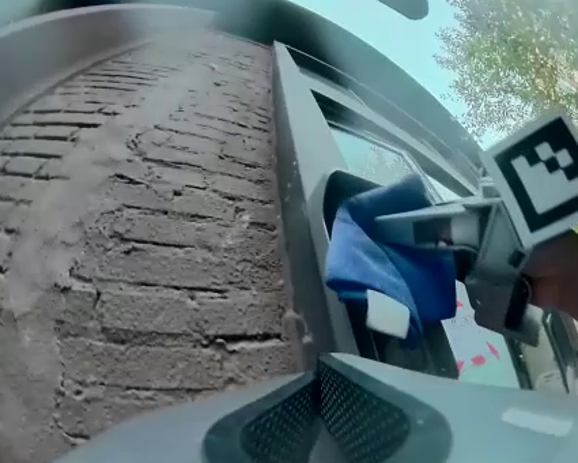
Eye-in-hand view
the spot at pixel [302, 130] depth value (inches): 18.0
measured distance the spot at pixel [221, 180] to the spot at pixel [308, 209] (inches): 10.0
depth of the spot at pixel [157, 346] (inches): 8.3
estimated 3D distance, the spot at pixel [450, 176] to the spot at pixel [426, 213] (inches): 83.9
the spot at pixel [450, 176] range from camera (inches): 63.8
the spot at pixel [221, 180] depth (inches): 16.8
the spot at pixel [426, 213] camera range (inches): 5.7
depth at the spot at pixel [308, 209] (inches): 9.9
